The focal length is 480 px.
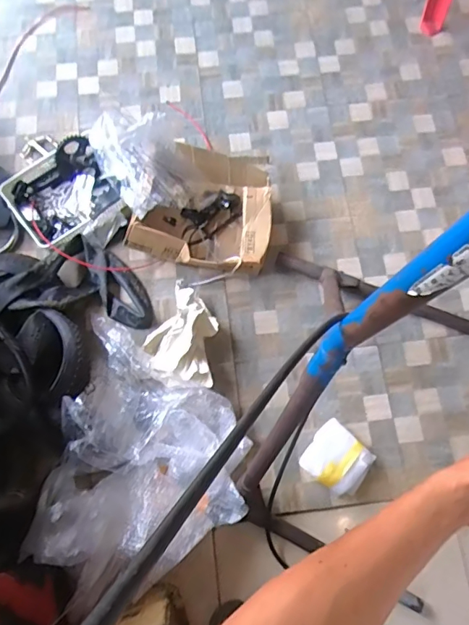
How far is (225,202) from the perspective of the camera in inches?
55.09

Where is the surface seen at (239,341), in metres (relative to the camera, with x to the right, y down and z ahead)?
(0.015, 0.080, 1.311)

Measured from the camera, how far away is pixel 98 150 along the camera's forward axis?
1.166 metres

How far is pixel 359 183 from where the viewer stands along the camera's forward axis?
1.470 m

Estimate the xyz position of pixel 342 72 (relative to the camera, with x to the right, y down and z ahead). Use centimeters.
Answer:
(35.9, -79.6, 158.8)

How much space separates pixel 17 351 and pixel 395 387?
0.983m

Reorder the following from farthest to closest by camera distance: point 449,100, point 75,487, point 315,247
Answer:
point 449,100 → point 315,247 → point 75,487

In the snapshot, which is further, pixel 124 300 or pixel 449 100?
pixel 449 100

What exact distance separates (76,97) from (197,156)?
545 millimetres

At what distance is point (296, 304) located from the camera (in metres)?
1.343

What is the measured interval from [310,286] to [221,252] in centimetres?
28.0

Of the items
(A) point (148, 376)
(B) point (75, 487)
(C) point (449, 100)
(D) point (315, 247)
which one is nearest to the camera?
(B) point (75, 487)

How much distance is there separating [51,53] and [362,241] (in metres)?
1.193

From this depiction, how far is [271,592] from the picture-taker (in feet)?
1.170

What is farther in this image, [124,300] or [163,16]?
[163,16]

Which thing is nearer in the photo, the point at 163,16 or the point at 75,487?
the point at 75,487

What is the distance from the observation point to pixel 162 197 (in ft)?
4.113

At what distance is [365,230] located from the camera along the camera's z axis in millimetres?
1415

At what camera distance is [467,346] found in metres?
1.318

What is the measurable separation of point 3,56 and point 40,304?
938 millimetres

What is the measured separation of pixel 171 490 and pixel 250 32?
1477mm

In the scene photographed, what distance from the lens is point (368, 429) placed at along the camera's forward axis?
124.8cm

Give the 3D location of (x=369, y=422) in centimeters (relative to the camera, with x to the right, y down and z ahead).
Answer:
(35.4, 28.9, 125.4)
